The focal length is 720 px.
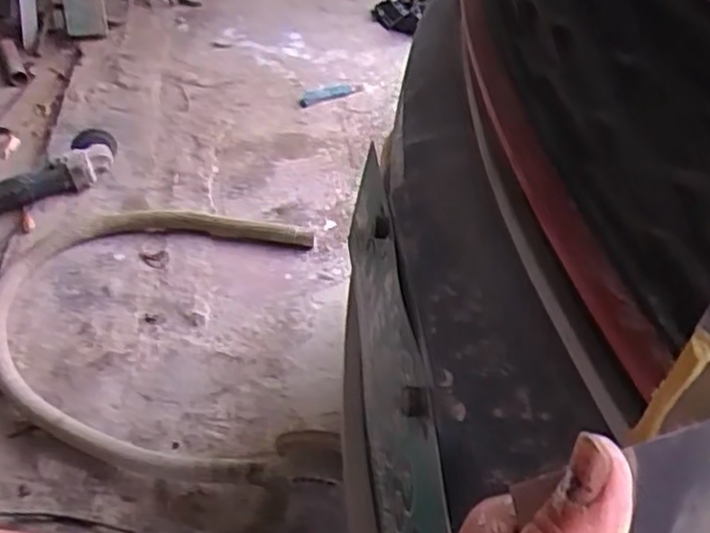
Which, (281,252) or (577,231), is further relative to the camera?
(281,252)

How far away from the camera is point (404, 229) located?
59.4cm

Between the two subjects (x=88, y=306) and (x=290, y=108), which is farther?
(x=290, y=108)

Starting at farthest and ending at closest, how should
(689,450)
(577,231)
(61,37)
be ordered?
1. (61,37)
2. (577,231)
3. (689,450)

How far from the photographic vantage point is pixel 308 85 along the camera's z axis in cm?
215.3

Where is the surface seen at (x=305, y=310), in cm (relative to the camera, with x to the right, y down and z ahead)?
(-9.1, 8.0, 132.6)

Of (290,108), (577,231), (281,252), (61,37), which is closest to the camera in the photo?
(577,231)

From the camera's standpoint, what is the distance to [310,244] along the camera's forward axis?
144.7cm

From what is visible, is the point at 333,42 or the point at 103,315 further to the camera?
the point at 333,42

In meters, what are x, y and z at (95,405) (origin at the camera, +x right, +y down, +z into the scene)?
(-0.398, 0.212, 1.113)

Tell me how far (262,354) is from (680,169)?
3.128 feet

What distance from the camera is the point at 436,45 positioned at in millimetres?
772

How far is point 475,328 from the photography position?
1.585 ft

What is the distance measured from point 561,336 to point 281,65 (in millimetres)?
1966

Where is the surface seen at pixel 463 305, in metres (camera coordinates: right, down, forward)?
(0.075, 0.027, 0.501)

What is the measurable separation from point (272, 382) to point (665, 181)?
0.90 metres

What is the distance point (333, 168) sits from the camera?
168.2 cm

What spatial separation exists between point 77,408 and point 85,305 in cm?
26.6

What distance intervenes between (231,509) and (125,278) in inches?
21.25

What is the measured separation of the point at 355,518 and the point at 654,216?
627mm

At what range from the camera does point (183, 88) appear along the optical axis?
79.71 inches

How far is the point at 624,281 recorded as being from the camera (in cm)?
38.1

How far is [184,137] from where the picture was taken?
1.84 metres
